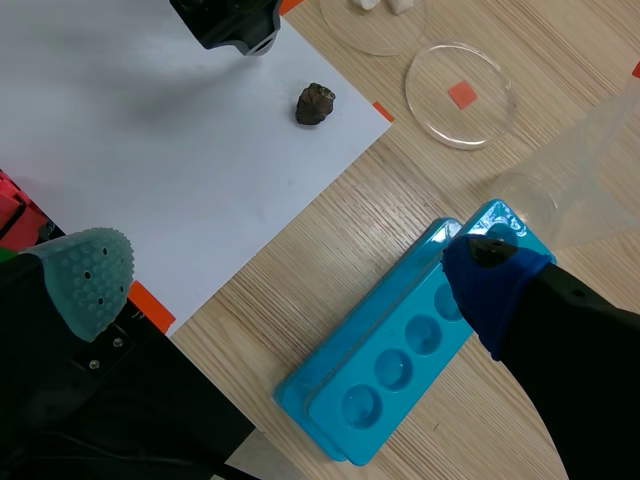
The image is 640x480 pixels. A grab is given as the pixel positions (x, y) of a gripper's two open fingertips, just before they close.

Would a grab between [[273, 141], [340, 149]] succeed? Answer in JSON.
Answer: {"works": false, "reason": "misses"}

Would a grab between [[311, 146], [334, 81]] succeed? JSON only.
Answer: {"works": true}

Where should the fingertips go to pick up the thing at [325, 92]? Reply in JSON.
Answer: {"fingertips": [[284, 99], [344, 118]]}

